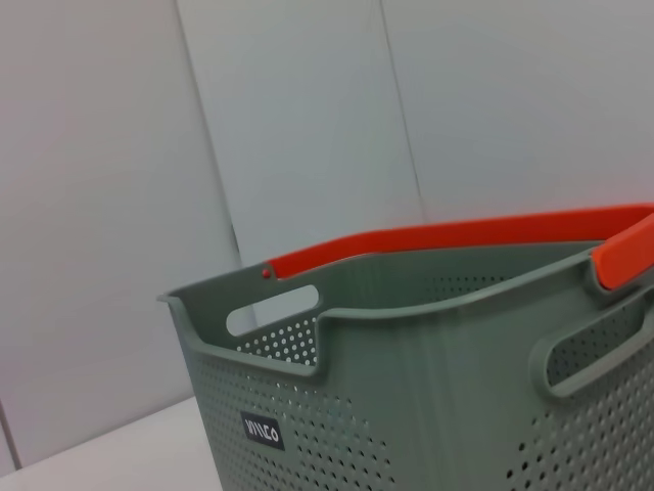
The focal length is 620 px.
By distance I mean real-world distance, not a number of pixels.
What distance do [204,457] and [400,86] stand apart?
43.9cm

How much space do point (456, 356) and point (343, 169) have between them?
0.448 meters

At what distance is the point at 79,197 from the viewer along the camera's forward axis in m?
0.829

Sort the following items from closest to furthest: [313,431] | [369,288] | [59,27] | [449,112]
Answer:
[313,431] → [449,112] → [369,288] → [59,27]

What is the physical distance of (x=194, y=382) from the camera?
1.759 feet

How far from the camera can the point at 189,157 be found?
0.915m

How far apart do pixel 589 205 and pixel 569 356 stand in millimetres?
166

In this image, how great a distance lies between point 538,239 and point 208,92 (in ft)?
1.835

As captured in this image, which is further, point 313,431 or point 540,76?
point 540,76

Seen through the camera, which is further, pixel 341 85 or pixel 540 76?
pixel 341 85

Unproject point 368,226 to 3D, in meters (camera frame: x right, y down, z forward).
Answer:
(0.040, -0.024, 0.706)

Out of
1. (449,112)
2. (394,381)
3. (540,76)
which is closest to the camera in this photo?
(394,381)

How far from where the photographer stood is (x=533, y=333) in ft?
1.029

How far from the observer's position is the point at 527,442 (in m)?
0.317

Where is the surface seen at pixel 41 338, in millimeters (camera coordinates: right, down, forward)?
(-373, 116, 800)

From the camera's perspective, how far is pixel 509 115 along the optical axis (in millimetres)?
524

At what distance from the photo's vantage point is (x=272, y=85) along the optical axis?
77.7 centimetres

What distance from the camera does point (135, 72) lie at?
872 millimetres

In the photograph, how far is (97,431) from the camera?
828 millimetres

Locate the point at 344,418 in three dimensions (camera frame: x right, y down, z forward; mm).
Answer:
(7, 96, 347)

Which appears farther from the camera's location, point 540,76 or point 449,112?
point 449,112

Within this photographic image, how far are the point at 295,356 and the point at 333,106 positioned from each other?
0.923 ft
